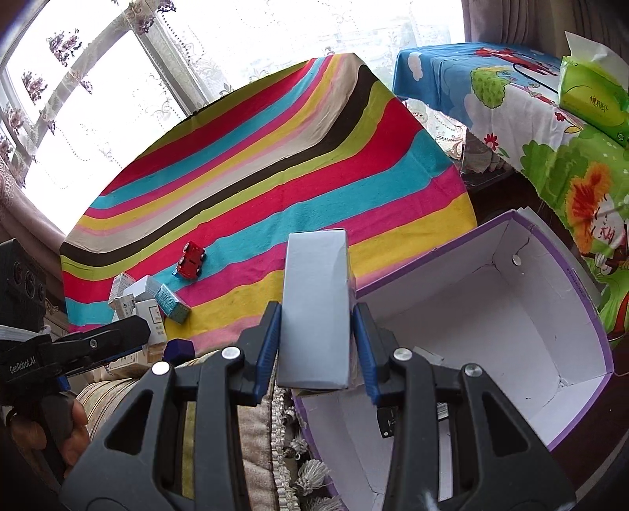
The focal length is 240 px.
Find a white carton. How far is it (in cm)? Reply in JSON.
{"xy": [313, 355], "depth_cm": 10.1}
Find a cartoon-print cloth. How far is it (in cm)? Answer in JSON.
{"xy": [442, 75], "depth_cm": 34.6}
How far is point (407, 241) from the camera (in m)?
0.25
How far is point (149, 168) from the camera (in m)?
0.58
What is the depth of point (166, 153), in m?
0.58
